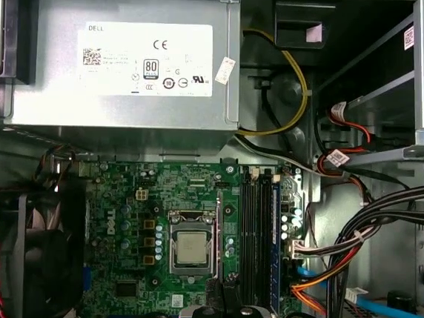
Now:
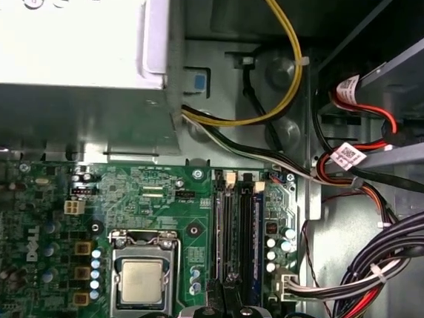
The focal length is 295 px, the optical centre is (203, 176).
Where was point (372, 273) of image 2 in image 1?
[355, 236]
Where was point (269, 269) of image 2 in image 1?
[283, 237]
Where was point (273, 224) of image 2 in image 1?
[285, 205]
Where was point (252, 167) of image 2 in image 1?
[269, 164]
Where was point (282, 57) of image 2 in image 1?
[290, 80]
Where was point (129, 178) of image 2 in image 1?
[180, 173]
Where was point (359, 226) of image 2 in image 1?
[347, 205]
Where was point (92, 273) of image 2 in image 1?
[156, 242]
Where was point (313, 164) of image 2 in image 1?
[314, 161]
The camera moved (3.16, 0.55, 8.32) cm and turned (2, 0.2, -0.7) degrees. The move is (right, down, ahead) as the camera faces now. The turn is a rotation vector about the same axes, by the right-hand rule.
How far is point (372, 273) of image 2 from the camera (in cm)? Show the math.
In image 1: (355, 236)
Lens distortion: small
With the camera's turn undone = (355, 236) rotated by (-2, -0.2, 0.7) degrees = (354, 249)
Parallax in y = 249 - 273 = -24 px
Pixels from centre = 249 - 176 = 73 px
Depth = (focal length * move down - pixels from centre * move ahead) / parallax = (295 * 0.55 - 73 * 8.32) / (-24) = (162.25 - 607.36) / (-24) = -445.11 / (-24) = 18.5 cm
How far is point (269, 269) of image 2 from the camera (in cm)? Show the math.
In image 1: (283, 237)
Lens distortion: small
With the camera's turn undone = (283, 237) rotated by (-2, -0.2, 0.7) degrees = (282, 249)
Parallax in y = 249 - 269 = -20 px
Pixels from centre = 249 - 176 = 73 px
Depth = (focal length * move down - pixels from centre * move ahead) / parallax = (295 * 0.55 - 73 * 8.32) / (-20) = (162.25 - 607.36) / (-20) = -445.11 / (-20) = 22.3 cm
